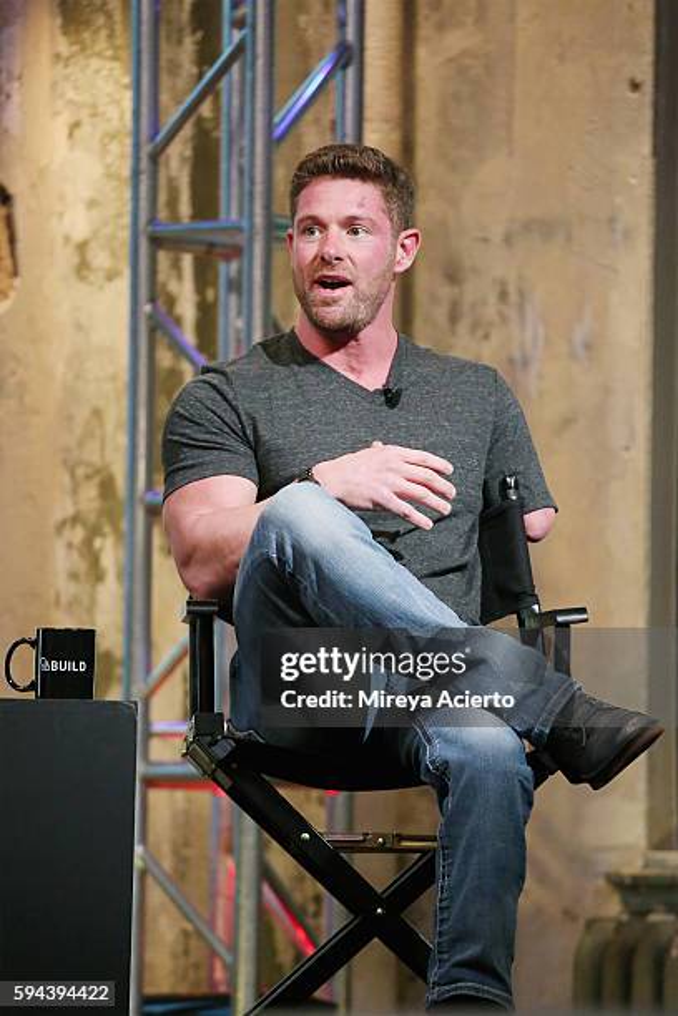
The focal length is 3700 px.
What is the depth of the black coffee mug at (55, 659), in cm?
471.5
